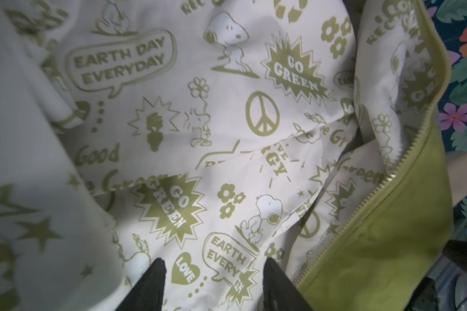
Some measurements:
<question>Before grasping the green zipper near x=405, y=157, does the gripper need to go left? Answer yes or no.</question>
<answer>No.</answer>
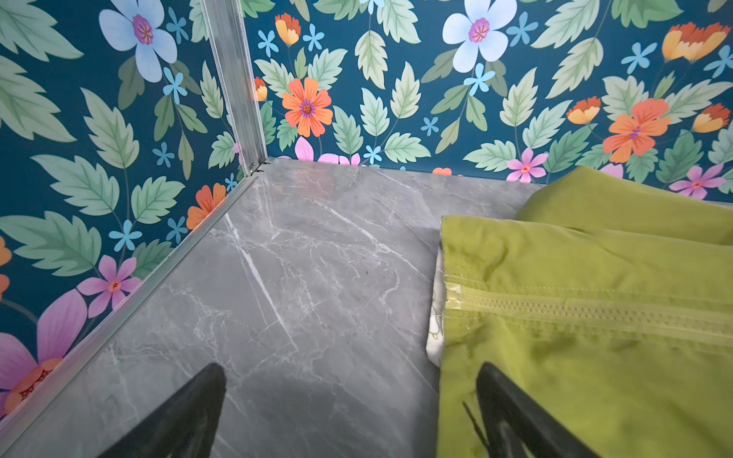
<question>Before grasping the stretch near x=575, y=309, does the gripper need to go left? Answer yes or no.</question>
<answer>No.</answer>
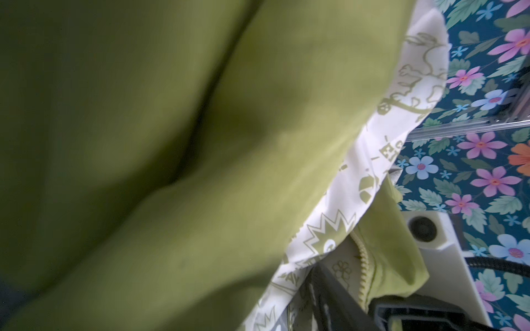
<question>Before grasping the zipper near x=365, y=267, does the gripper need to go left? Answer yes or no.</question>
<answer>No.</answer>
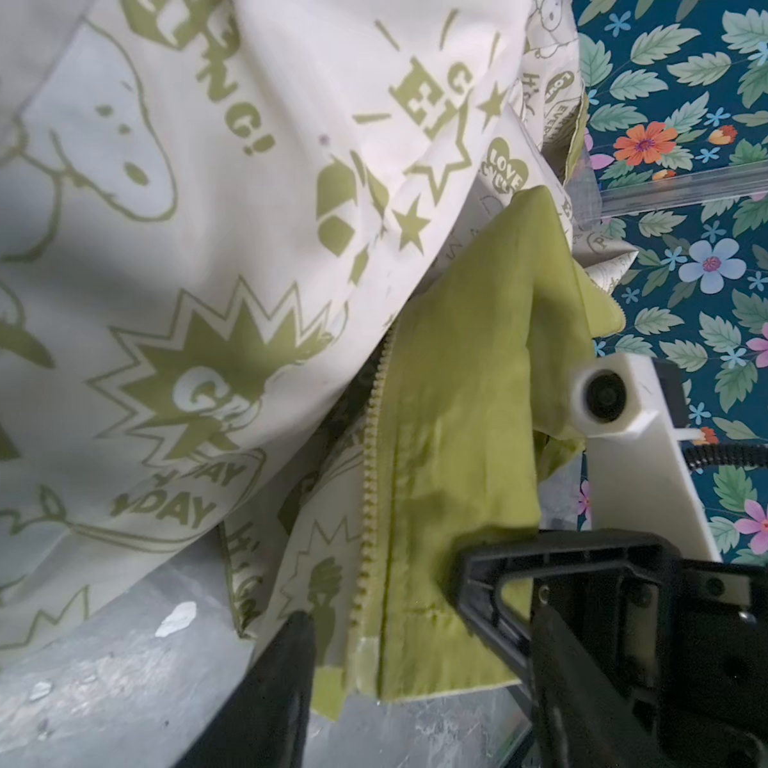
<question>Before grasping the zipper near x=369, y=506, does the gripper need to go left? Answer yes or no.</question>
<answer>Yes.</answer>
